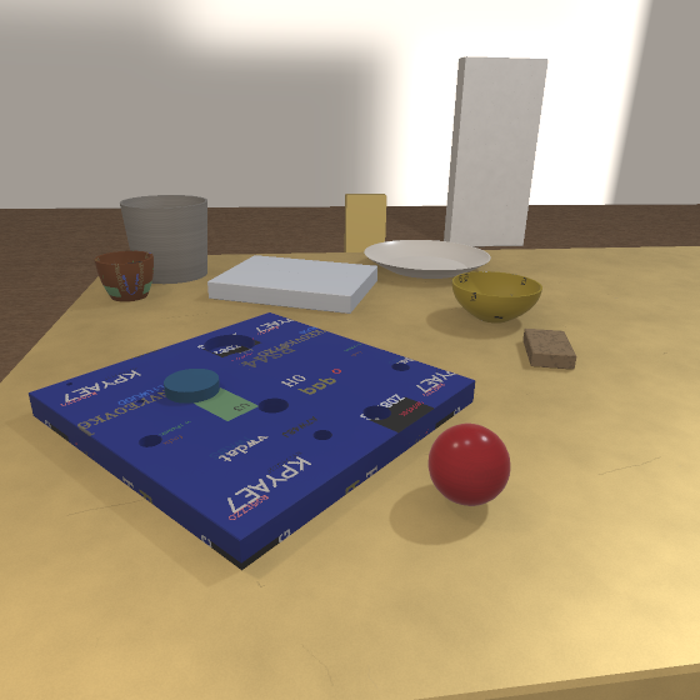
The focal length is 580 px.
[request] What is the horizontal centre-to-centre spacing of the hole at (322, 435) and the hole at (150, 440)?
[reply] around 9.8 centimetres
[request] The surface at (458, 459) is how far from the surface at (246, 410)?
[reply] around 14.1 centimetres
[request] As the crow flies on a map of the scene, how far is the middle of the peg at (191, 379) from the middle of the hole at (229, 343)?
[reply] around 8.2 centimetres
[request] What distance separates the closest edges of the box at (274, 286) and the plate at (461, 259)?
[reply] around 1.2 centimetres
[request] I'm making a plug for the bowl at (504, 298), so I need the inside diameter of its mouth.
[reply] around 8.3 centimetres
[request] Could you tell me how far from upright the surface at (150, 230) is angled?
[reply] around 5°
